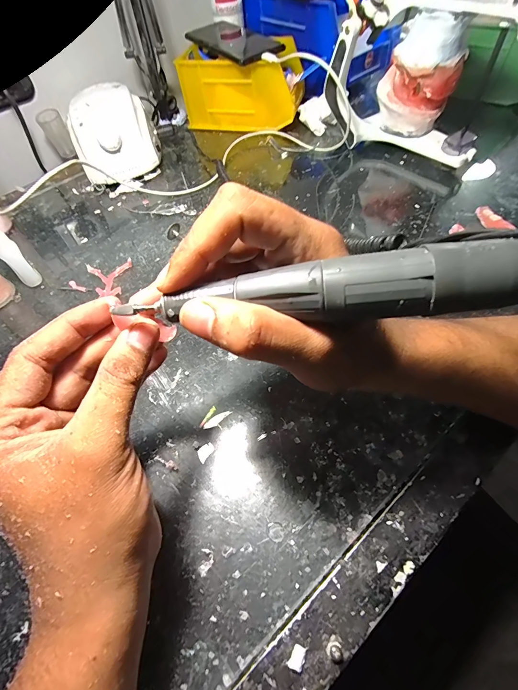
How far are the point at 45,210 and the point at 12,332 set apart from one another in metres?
0.201

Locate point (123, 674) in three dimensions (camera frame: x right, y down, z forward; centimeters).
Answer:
(-5.6, 13.5, 13.4)

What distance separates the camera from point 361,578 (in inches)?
7.65

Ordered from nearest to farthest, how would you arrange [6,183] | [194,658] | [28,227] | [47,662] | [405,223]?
[47,662], [194,658], [405,223], [28,227], [6,183]

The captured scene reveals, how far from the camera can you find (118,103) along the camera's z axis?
16.79 inches

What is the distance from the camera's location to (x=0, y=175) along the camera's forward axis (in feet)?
1.491

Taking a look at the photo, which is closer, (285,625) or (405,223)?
(285,625)

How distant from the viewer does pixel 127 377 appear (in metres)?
0.153

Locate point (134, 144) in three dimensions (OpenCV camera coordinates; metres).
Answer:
(-0.162, -0.260, 0.423)

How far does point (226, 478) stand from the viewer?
0.230 metres

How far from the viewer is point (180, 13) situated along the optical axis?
495mm

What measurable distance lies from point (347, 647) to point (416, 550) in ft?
0.215

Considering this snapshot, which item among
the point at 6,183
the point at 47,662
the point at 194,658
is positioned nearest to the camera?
the point at 47,662

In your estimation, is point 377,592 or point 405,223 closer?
point 377,592

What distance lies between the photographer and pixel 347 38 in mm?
351

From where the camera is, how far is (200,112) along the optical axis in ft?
1.634

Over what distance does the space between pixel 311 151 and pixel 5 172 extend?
0.427 m

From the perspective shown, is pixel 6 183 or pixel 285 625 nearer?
pixel 285 625

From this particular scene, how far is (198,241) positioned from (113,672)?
0.175 meters

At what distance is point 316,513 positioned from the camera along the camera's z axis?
214 millimetres

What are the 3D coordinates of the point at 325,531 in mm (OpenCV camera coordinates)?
(42, 119, 208)

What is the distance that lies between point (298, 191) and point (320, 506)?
1.180 feet

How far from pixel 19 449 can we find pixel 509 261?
20.5 centimetres
